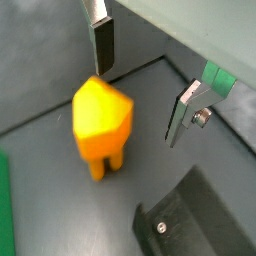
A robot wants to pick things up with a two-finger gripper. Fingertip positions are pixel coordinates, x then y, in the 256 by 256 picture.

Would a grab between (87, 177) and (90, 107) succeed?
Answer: No

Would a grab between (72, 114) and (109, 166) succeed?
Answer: Yes

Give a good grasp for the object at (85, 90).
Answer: [[69, 138], [137, 122]]

